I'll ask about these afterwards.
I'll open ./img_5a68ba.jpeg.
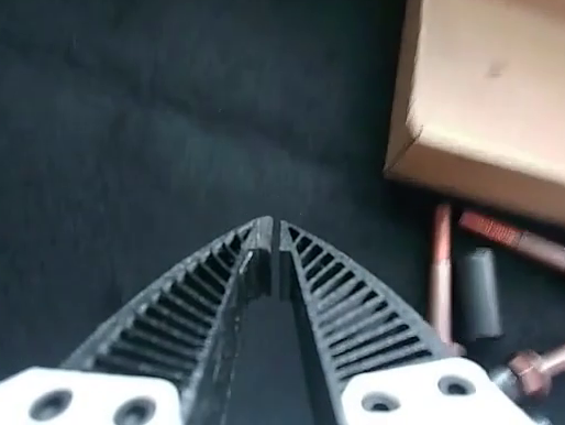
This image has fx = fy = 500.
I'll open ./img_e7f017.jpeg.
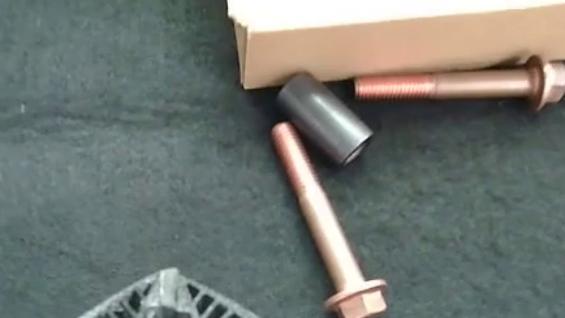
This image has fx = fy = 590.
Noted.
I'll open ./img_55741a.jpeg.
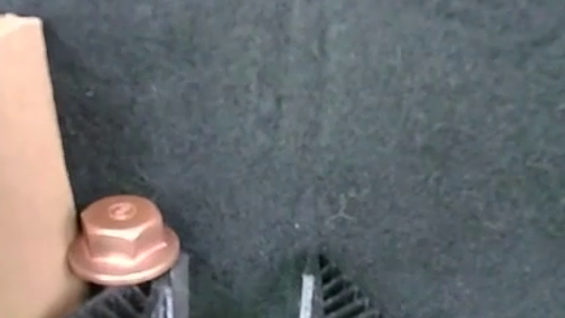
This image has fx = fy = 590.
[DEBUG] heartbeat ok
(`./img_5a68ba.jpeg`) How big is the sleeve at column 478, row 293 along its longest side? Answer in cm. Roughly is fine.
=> 3 cm
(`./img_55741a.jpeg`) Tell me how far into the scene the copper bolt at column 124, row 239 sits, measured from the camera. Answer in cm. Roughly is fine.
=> 12 cm
